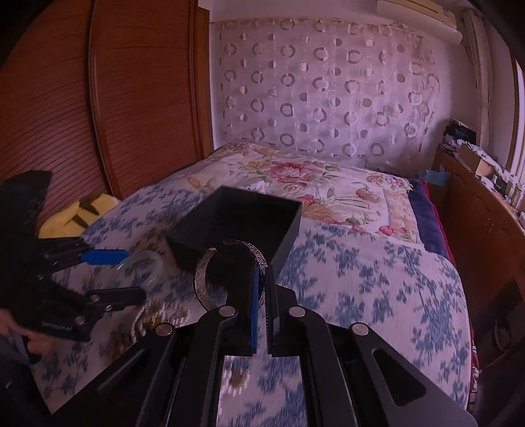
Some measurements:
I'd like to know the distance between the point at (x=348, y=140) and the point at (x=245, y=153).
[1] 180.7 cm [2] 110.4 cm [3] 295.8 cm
[2] 110.4 cm

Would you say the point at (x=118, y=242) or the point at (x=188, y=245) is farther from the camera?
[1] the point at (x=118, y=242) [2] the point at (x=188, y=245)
[1] the point at (x=118, y=242)

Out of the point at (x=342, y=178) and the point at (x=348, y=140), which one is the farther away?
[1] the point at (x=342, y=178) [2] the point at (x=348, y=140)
[2] the point at (x=348, y=140)

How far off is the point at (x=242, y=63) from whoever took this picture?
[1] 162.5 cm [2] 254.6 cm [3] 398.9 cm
[1] 162.5 cm

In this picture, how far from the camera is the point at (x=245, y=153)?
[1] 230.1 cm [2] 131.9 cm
[2] 131.9 cm

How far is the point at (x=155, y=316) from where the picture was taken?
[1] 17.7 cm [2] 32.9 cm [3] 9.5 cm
[1] 17.7 cm

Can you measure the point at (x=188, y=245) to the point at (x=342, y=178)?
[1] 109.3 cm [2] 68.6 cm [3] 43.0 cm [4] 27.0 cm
[1] 109.3 cm

